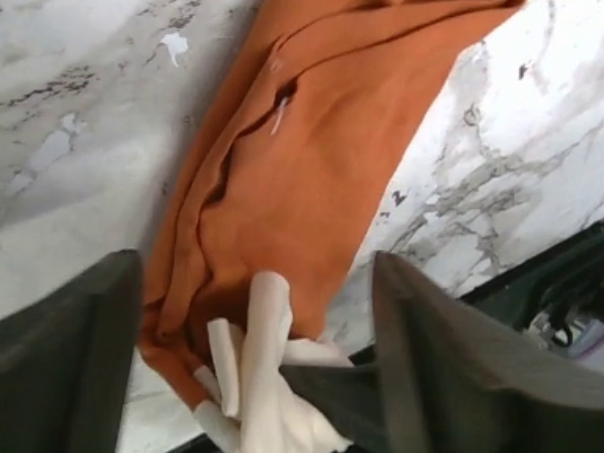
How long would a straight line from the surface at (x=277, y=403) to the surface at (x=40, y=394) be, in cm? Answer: 10.7 centimetres
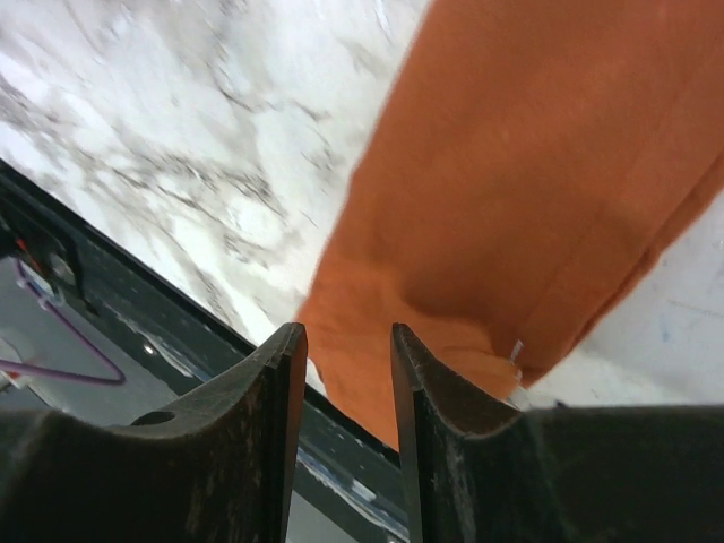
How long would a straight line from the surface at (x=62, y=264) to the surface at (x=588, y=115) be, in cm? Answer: 40.2 centimetres
